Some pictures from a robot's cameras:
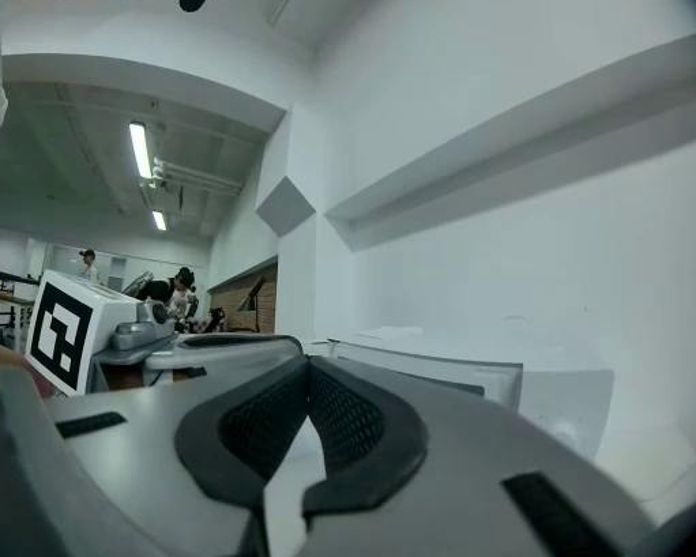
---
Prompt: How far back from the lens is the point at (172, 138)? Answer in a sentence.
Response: I'd estimate 186.2 centimetres.

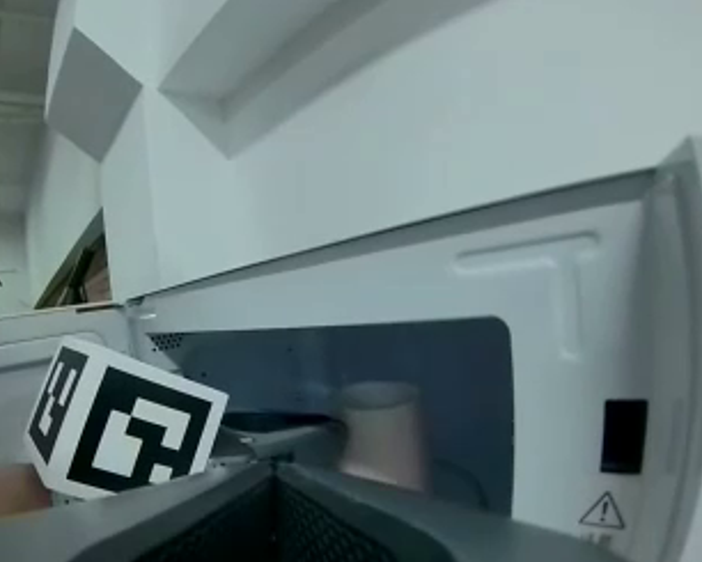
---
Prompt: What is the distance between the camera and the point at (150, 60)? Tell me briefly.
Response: Approximately 59.9 centimetres.

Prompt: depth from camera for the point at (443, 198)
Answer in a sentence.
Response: It's 45.2 centimetres away.

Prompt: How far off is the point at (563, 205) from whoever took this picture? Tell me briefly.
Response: Somewhere near 8.7 centimetres.

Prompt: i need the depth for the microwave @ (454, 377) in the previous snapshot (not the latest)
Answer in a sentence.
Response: The camera is 25.2 centimetres from the microwave @ (454, 377) in the previous snapshot (not the latest).

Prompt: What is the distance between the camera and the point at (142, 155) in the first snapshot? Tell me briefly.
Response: 160.6 centimetres or so.

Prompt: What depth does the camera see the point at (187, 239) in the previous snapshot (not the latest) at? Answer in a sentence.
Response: I'd say 463.6 centimetres.

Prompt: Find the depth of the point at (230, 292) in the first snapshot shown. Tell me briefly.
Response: Approximately 296.4 centimetres.

